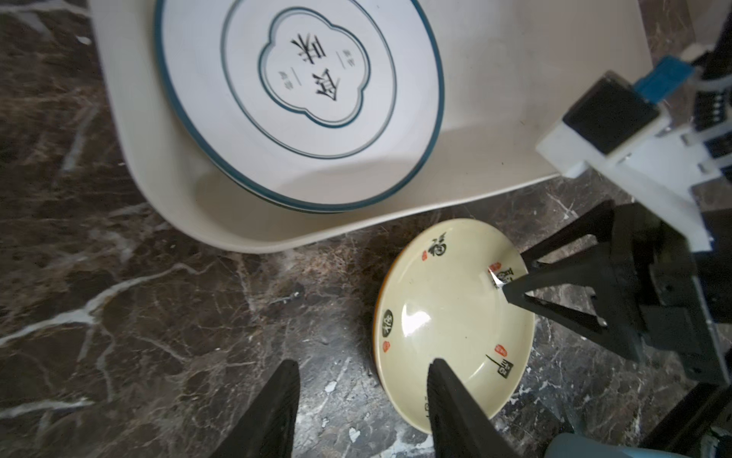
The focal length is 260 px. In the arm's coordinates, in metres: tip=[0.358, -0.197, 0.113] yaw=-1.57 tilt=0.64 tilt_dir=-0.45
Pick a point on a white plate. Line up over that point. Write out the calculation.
White plate: at (303, 86)
Spot straight below the gripper: (317, 317)
Offset right in the picture ~ -0.017 m
Offset up in the picture ~ 0.145 m
Picture right, in the arm's axes = (cos(yaw), sin(yaw)) = (cos(-1.57), sin(-1.57)) = (0.001, -1.000)
Picture up, in the arm's axes = (-sin(yaw), cos(yaw)) = (1.000, 0.001)
Move = offset right * picture right + offset up * picture up = -0.017 * (0.001, -1.000) + 0.145 * (1.000, 0.001) = (0.145, 0.017) m
New position = tip + move = (0.358, -0.197) + (0.145, 0.017) = (0.503, -0.180) m
Distance to move = sqrt(0.145**2 + 0.017**2) = 0.146 m
Lined up before moving (within 0.02 m)? 0.146 >= 0.02, so no
